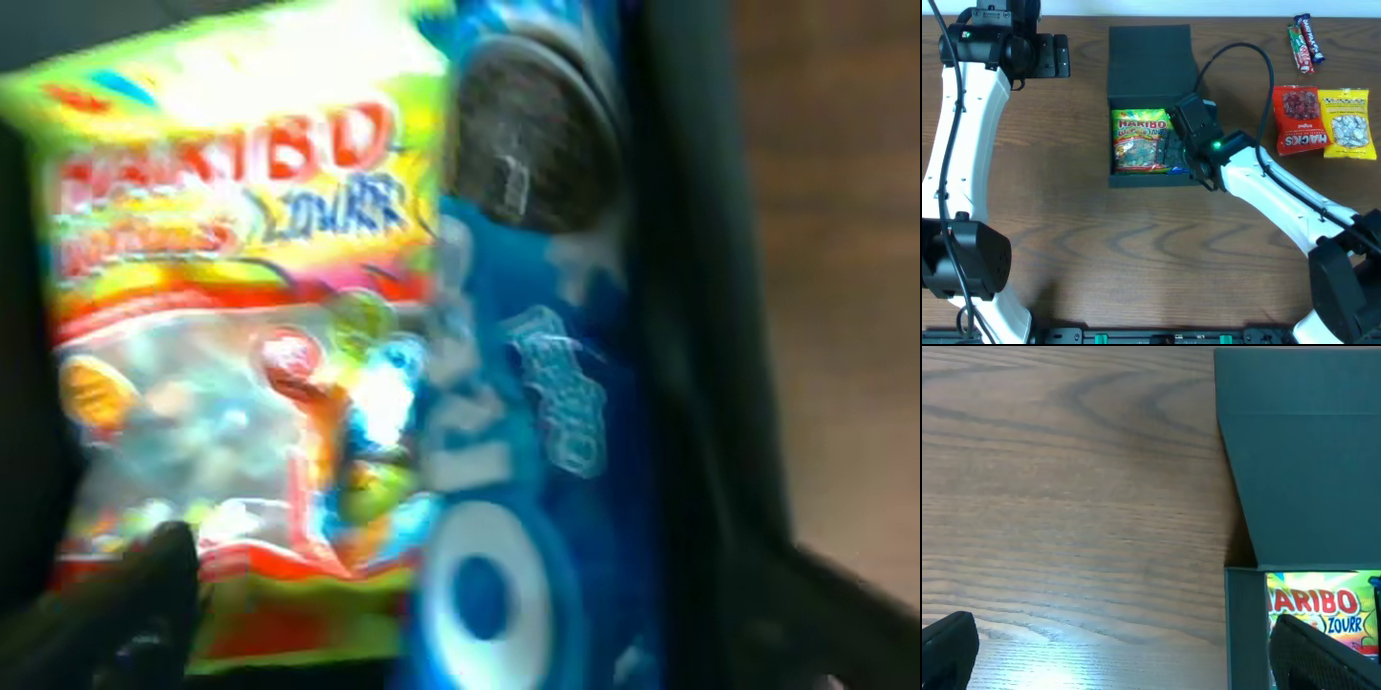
<question>Between the surface at x=1330, y=518 and the surface at x=1166, y=485, how much farther out is the latter?
A: 0.111m B: 0.076m C: 0.035m D: 0.052m</question>
<answer>D: 0.052m</answer>
<question>Along the viewing direction, how far away is the box wall near x=1244, y=634?
A: 1.050m B: 0.301m C: 0.692m D: 0.457m</question>
<answer>B: 0.301m</answer>
<question>Quick one: depth of the surface at x=1012, y=436?
A: 0.108m B: 0.157m C: 0.227m D: 0.328m</question>
<answer>D: 0.328m</answer>
